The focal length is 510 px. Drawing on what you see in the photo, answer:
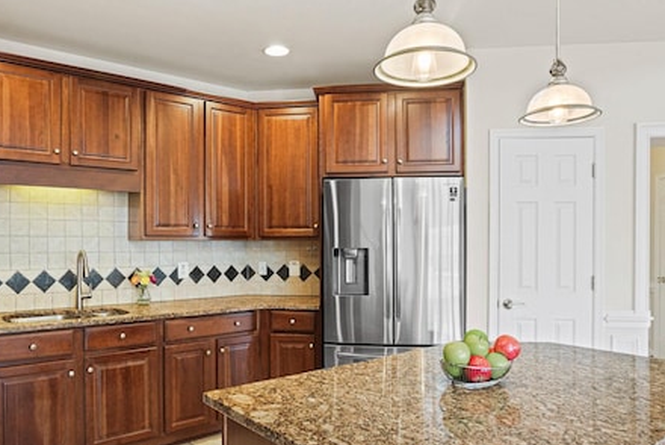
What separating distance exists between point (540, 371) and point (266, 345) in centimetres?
225

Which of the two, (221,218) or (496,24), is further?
(221,218)

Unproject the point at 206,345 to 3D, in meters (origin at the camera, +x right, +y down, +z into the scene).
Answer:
(-0.87, 0.85, 3.40)

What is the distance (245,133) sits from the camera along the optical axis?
400cm

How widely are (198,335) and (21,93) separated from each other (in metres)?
1.84

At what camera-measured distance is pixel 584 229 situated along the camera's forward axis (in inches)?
135

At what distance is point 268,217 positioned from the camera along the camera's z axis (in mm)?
3989

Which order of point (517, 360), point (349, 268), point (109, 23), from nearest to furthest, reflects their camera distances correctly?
point (517, 360) → point (109, 23) → point (349, 268)

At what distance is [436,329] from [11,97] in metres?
2.98

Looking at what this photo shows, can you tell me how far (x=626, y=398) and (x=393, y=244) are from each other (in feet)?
6.66

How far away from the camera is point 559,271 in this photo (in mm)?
3428

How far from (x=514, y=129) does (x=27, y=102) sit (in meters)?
3.04

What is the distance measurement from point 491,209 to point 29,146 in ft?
9.59

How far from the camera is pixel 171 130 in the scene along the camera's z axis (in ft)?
11.8

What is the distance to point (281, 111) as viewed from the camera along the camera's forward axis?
159 inches

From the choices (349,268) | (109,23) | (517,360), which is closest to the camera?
(517,360)

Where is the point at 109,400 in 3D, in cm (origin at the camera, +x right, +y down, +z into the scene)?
(-136, 108, 295)

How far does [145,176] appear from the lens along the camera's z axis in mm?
3461

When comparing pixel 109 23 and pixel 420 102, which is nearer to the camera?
pixel 109 23

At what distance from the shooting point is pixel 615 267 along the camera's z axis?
11.3ft

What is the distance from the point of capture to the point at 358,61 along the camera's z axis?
3.75m

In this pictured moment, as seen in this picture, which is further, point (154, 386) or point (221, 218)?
point (221, 218)

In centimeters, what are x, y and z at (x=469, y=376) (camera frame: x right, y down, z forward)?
(42, 47, 158)
